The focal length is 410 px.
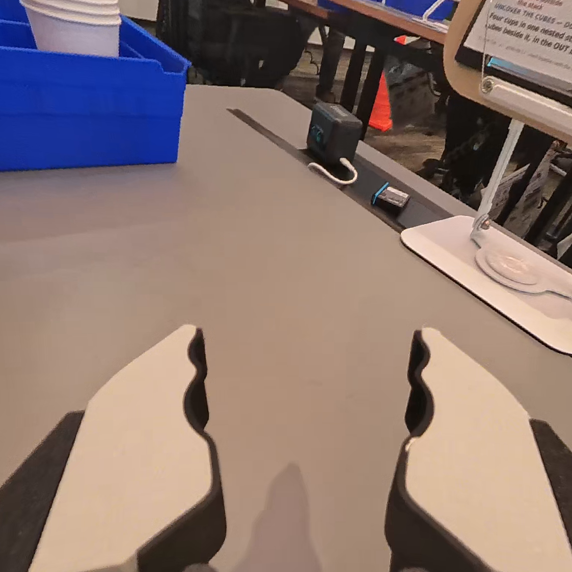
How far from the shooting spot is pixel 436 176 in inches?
120.93

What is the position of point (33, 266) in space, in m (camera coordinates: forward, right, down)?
(0.327, -0.186, -0.008)

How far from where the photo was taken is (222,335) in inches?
11.79

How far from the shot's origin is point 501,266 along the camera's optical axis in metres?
0.448

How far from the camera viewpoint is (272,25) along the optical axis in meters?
2.482

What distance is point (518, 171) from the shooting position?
5.073ft

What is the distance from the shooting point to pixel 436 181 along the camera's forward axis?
3.044 meters

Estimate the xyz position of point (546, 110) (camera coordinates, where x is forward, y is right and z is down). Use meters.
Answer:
(0.359, 0.218, -0.138)

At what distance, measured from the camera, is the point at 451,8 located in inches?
80.50

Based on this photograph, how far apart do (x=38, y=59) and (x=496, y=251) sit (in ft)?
1.563

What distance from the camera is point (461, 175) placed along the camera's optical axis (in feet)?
7.785

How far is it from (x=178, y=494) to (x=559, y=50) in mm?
441

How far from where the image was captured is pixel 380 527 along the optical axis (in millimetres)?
197

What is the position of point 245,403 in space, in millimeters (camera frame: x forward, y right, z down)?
(253, -24, 78)
